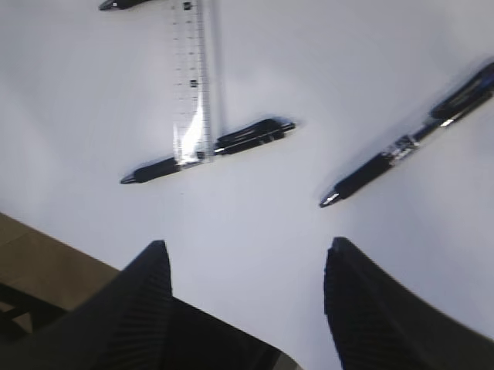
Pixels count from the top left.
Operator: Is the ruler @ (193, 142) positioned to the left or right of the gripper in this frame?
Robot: Left.
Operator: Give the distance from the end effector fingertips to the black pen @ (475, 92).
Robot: About 17.7 cm.
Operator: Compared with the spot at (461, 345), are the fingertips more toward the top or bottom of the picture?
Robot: Top.
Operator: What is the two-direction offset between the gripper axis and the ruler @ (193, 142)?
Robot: Left 3.4 cm and down 2.2 cm.
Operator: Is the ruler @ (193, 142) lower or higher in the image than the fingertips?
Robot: Higher.
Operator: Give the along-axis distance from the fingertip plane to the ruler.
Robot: About 16.0 cm.
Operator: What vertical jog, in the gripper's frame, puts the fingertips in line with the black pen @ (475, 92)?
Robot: Up 2.4 cm.
